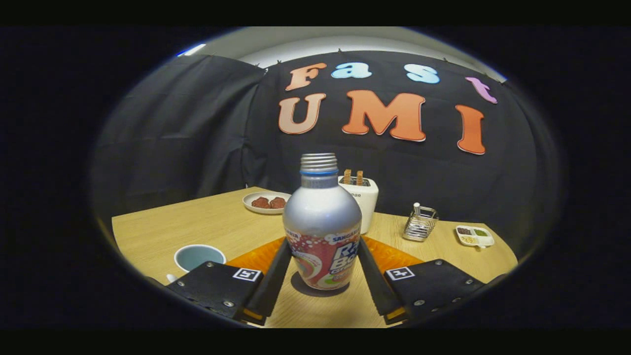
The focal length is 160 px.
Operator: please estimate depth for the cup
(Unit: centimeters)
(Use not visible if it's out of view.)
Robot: 18.1 cm
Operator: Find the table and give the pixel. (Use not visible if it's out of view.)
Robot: <207, 224>
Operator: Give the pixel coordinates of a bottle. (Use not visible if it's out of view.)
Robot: <322, 224>
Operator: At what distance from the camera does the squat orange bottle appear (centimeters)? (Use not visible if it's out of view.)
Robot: not visible
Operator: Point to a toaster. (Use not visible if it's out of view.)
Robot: <363, 197>
